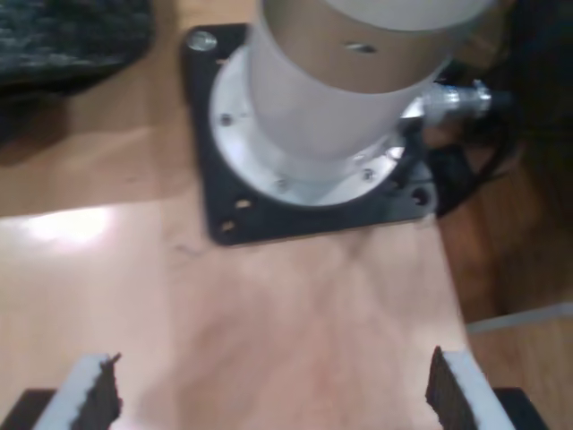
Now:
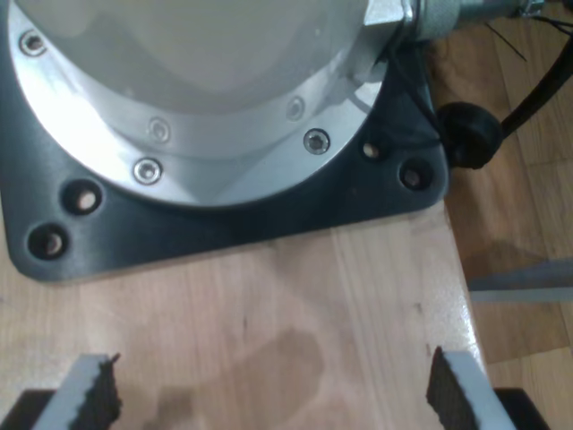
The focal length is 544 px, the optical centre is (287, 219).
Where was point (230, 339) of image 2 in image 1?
[319, 282]
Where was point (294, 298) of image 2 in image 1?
[353, 262]
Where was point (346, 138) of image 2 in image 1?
[383, 175]
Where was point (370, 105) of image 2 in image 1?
[396, 158]
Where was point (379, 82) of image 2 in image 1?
[402, 147]
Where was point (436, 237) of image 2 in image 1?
[430, 233]
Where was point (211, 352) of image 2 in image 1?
[309, 289]
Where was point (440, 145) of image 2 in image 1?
[433, 182]
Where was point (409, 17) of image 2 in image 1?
[420, 116]
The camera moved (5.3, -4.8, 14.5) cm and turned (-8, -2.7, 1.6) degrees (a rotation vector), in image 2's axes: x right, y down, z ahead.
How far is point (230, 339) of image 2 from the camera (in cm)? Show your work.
In image 1: (319, 282)
Lens distortion: small
Without the rotation = (319, 282) rotated by (8, 2.7, -1.6) degrees = (345, 205)
Shift in y = 205 − 339 = -134 px
Pixels from centre = 205 − 219 = -14 px
Depth = (focal length × move down − pixels from centre × move ahead) ÷ shift = (544 × (-4.8) − (-14) × 14.5) ÷ (-134) = (-2611.2 − (-203)) ÷ (-134) = -2408.2 ÷ (-134) = 18.0 cm
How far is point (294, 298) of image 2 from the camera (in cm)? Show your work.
In image 1: (353, 262)
Lens distortion: small
Without the rotation = (353, 262) rotated by (8, 2.7, -1.6) degrees = (379, 184)
Shift in y = 184 − 298 = -114 px
Pixels from centre = 184 − 219 = -35 px
Depth = (focal length × move down − pixels from centre × move ahead) ÷ shift = (544 × (-4.8) − (-35) × 14.5) ÷ (-114) = (-2611.2 − (-507.5)) ÷ (-114) = -2103.7 ÷ (-114) = 18.5 cm
